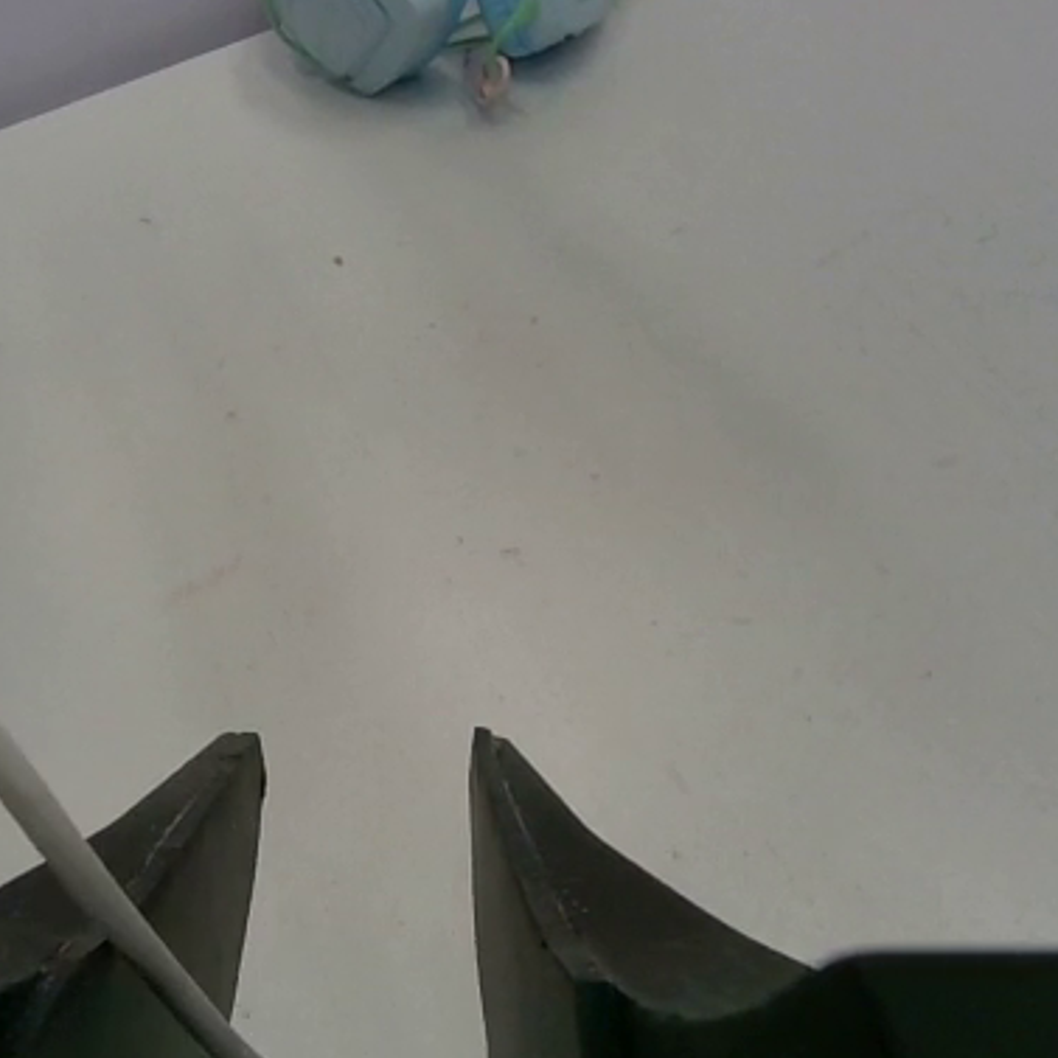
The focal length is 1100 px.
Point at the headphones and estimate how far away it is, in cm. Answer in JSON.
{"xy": [371, 15], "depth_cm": 52.7}
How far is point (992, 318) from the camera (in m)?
0.411
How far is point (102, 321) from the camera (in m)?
0.512
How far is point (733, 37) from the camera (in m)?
0.562
